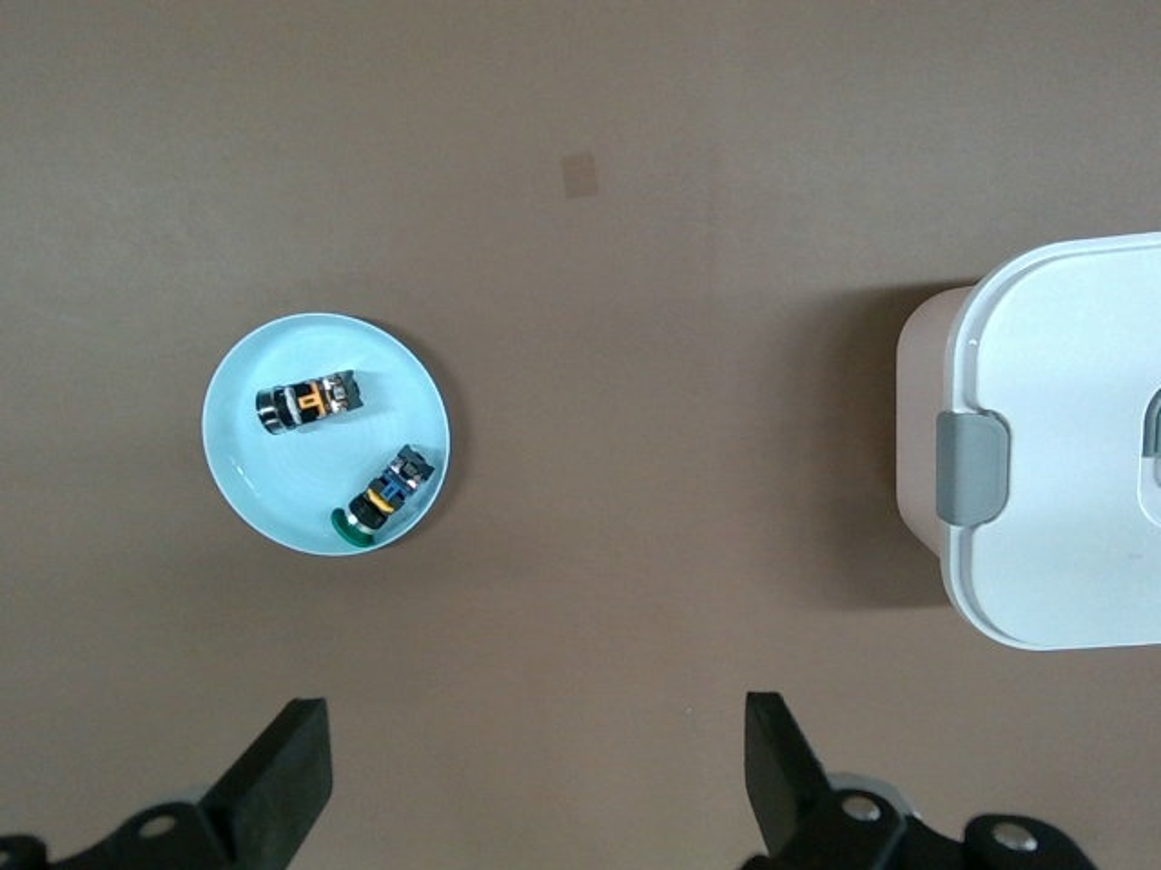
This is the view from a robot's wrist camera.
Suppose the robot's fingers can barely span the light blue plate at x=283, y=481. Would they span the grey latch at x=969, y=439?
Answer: yes
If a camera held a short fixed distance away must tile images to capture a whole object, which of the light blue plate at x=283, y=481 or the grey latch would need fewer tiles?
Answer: the grey latch
